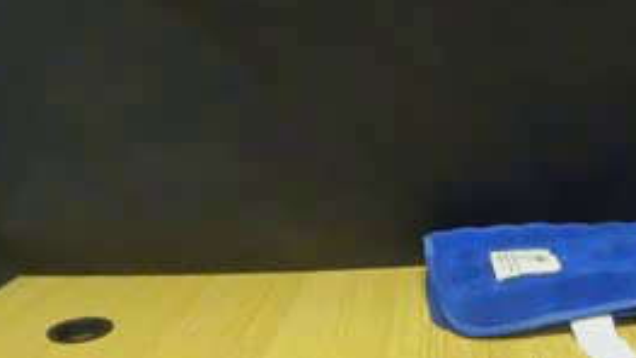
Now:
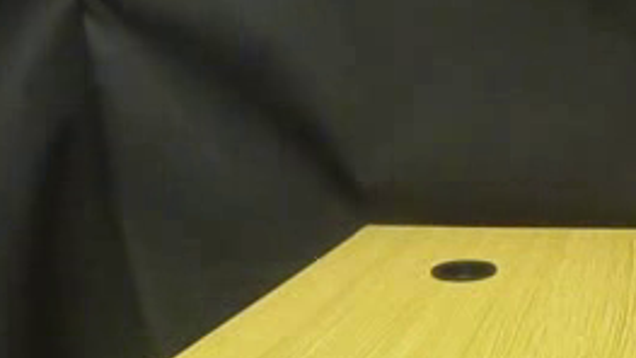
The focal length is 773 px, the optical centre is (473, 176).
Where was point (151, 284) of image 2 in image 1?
out of view
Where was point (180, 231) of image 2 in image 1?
out of view
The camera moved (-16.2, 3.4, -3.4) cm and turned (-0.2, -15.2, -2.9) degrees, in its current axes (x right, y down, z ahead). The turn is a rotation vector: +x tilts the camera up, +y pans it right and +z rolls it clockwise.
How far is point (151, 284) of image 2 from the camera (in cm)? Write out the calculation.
Same point in image 1: out of view, so can't triangulate
Depth ≈ 75.4 cm
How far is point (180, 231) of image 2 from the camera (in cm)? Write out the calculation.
Same point in image 1: out of view, so can't triangulate
Depth ≈ 75.2 cm
